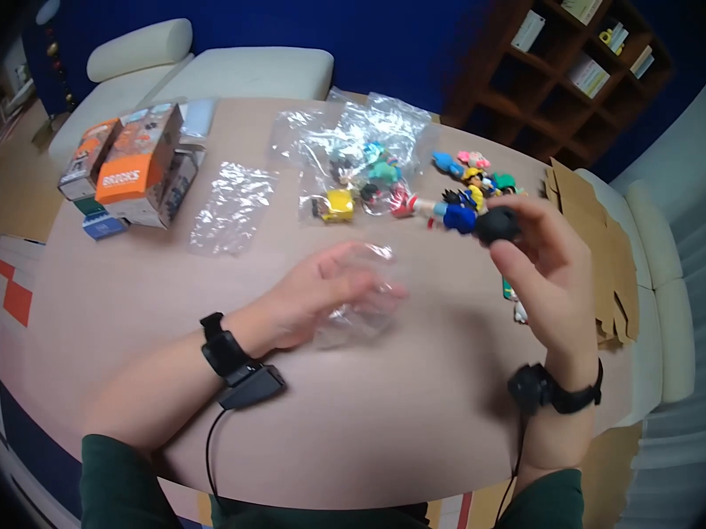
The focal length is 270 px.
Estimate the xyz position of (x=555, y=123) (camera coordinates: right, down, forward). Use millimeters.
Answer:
(1256, -896, 1173)

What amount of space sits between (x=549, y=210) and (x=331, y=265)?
193mm

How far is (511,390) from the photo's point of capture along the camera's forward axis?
20.0 cm

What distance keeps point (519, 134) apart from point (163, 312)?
1.92 meters

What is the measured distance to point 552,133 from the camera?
125.2 cm

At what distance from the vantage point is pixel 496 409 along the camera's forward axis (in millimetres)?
271

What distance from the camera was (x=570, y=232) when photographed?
14.1 cm

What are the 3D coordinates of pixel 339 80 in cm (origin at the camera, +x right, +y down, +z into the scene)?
(-12.2, -145.4, 177.9)

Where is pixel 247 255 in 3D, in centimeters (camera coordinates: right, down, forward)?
(-13.0, -1.1, 31.8)

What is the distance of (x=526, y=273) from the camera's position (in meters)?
0.15

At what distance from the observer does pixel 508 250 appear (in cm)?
15.9

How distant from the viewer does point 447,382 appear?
275 millimetres

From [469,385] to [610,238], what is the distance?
468mm

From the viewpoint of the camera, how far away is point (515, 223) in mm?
159

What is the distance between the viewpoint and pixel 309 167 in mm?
369

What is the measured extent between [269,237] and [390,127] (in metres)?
0.23
